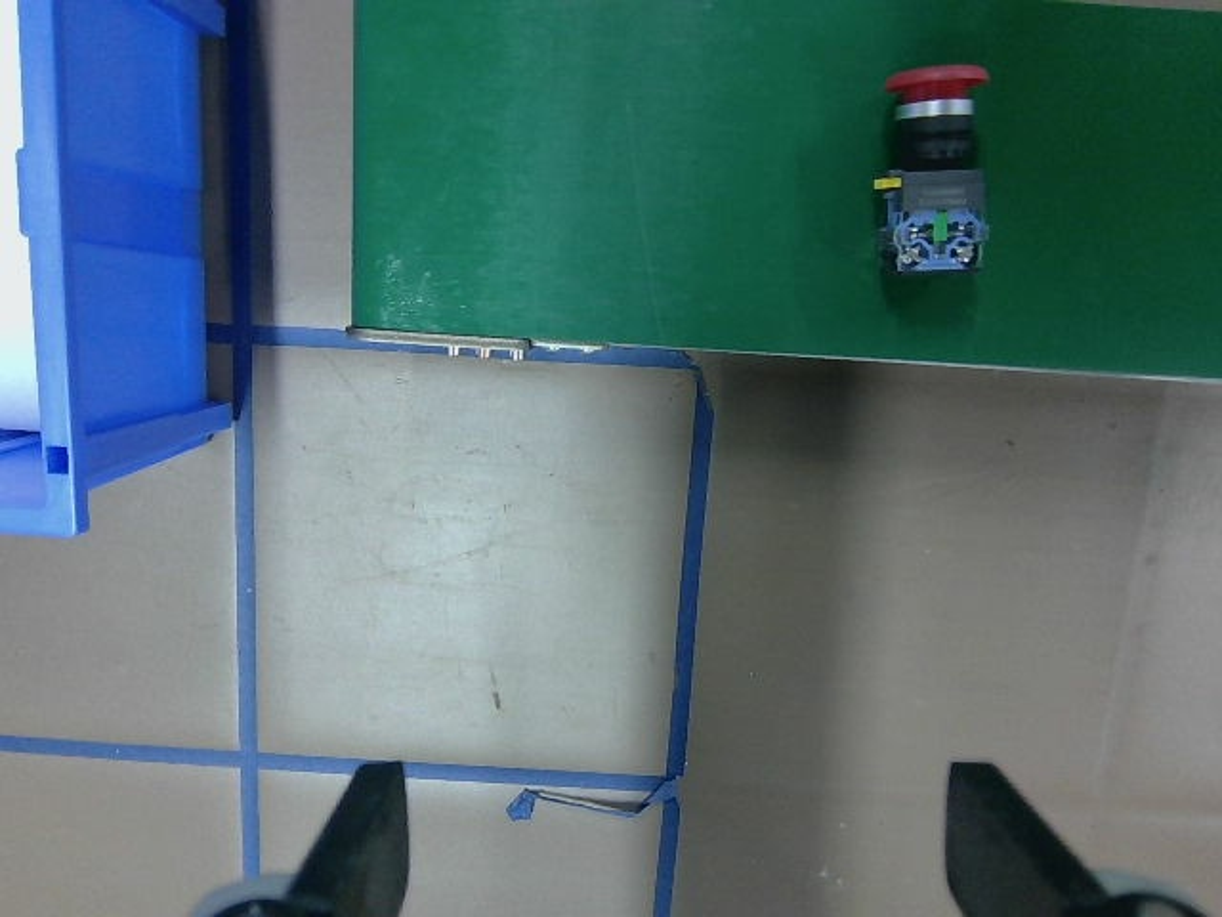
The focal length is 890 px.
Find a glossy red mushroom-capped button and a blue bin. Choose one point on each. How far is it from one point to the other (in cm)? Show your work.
Glossy red mushroom-capped button: pixel (948, 81), depth: about 34.4 cm
Blue bin: pixel (107, 163), depth: about 35.1 cm
Offset across the image: about 33.3 cm
Depth offset = 35.1 - 34.4 = 0.7 cm
Distance = sqrt(offset across the image^2 + depth offset^2) = sqrt(33.3^2 + 0.7^2) = 33.3 cm
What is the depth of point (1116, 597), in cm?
47.8
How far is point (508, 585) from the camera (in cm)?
47.8
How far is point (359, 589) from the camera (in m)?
0.479
